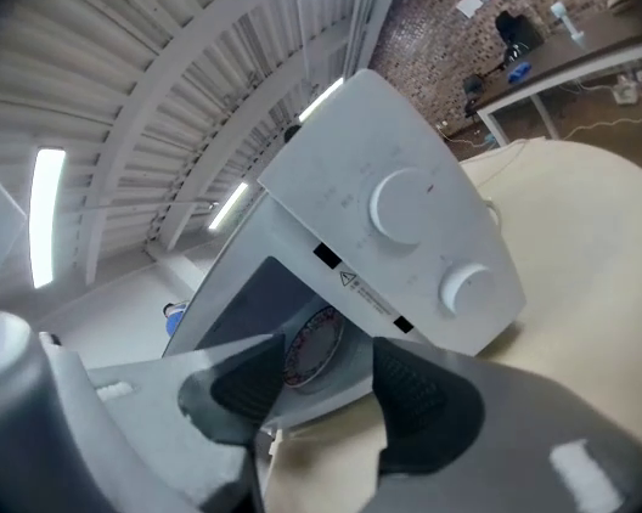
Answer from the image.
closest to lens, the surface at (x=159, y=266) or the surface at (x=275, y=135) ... The surface at (x=159, y=266)
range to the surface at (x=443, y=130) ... 2.73 m
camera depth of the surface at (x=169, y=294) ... 2.45 m
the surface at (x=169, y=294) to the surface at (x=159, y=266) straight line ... 0.52 m
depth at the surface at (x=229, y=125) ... 2.15 m
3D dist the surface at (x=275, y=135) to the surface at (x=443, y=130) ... 3.54 m
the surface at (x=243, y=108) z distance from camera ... 2.08 m
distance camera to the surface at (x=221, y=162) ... 2.36 m
